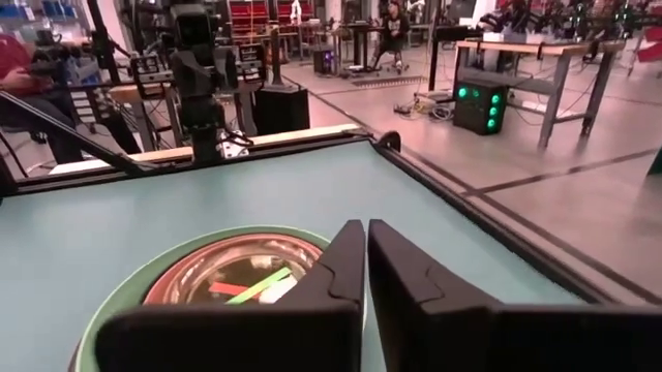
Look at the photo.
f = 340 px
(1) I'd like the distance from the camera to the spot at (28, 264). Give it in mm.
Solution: Around 435 millimetres.
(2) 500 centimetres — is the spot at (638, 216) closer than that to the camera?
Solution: yes
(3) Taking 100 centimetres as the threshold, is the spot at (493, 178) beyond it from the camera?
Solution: yes
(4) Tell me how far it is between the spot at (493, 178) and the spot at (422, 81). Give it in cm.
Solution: I'd say 306 centimetres.
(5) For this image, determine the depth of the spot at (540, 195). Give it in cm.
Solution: Close to 241 centimetres.
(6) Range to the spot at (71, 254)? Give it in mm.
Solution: About 449 millimetres from the camera.
